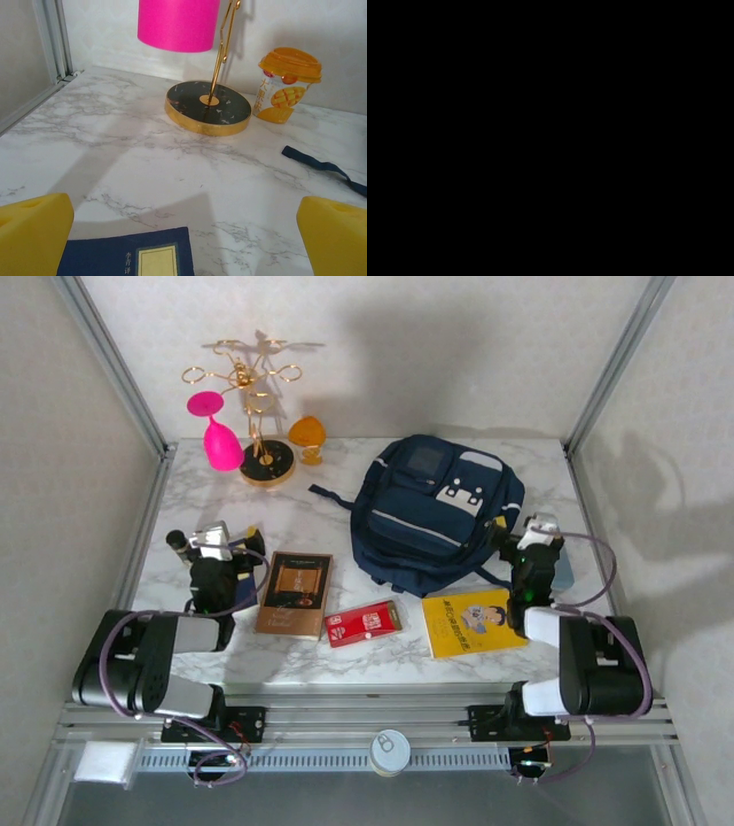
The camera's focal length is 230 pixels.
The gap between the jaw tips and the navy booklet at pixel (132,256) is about twelve centimetres.
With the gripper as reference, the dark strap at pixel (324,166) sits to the right.
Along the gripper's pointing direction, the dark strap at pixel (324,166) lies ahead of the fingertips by nineteen centimetres.
